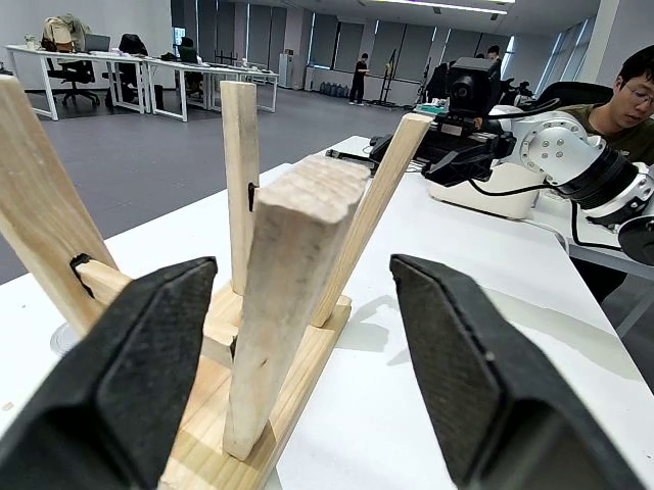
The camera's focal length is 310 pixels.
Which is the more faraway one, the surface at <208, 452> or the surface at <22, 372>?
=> surface at <22, 372>
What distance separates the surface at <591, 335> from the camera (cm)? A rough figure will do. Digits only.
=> 38
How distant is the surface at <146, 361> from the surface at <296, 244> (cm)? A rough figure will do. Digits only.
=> 4
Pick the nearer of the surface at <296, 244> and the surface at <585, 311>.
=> surface at <296, 244>
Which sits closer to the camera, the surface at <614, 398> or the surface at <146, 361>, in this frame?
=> surface at <146, 361>
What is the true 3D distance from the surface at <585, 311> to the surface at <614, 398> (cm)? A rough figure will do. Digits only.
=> 15
